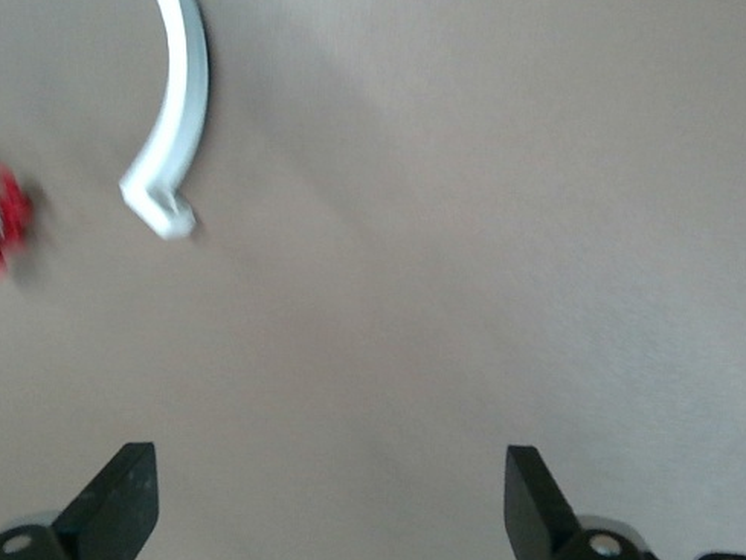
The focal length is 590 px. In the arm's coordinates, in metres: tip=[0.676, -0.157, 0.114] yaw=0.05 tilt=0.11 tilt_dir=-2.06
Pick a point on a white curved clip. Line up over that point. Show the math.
White curved clip: at (151, 200)
Spot straight below the gripper: (361, 338)
Gap right in the picture: about -0.087 m
Gap up in the picture: about 0.069 m
Picture right, in the arm's axes = (cos(yaw), sin(yaw)) = (cos(0.05), sin(0.05)) = (0.999, 0.050)
Picture up, in the arm's axes = (-sin(yaw), cos(yaw)) = (-0.050, 0.999)
Move = gap right * picture right + gap up * picture up = -0.087 * (0.999, 0.050) + 0.069 * (-0.050, 0.999) = (-0.090, 0.065) m
New position = tip + move = (0.676, -0.157) + (-0.090, 0.065) = (0.586, -0.092) m
Length of the move = sqrt((-0.090)^2 + 0.065^2) = 0.111 m
Already lined up (within 0.02 m)? 0.111 >= 0.02, so no
